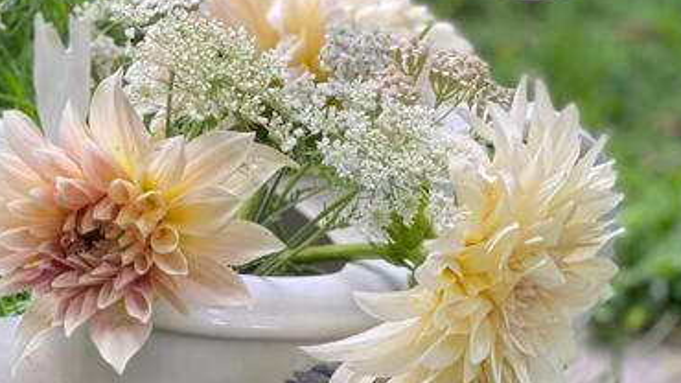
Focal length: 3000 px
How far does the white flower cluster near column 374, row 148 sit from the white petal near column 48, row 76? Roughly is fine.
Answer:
11 cm
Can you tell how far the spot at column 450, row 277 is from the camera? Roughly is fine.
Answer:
96 cm
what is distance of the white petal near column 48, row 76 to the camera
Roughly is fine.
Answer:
100 cm
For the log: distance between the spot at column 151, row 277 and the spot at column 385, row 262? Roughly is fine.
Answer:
9 cm
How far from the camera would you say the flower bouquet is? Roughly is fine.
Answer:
97 cm
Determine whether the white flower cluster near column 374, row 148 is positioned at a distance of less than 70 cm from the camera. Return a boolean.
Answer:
false
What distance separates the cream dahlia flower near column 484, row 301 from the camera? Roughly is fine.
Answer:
96 cm
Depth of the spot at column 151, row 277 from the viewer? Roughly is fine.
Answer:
97 cm
